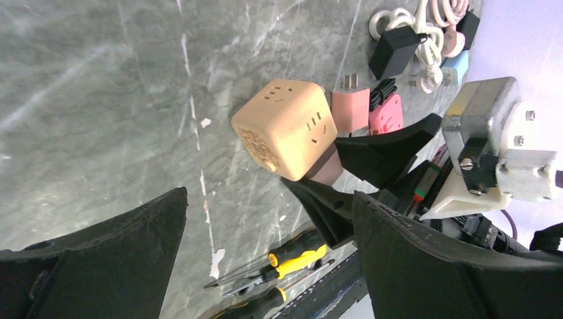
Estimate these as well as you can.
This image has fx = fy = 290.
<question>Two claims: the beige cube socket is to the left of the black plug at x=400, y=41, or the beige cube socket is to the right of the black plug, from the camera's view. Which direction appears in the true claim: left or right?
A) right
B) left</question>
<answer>B) left</answer>
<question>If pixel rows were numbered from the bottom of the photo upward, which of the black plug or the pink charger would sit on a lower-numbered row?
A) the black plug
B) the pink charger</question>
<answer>B) the pink charger</answer>
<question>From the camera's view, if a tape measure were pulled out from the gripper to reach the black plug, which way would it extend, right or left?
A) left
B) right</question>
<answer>B) right</answer>
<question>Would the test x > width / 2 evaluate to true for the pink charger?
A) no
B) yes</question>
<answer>B) yes</answer>
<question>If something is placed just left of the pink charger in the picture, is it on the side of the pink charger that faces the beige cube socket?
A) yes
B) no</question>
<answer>A) yes</answer>
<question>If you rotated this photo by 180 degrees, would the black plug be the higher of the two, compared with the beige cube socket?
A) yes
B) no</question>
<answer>B) no</answer>
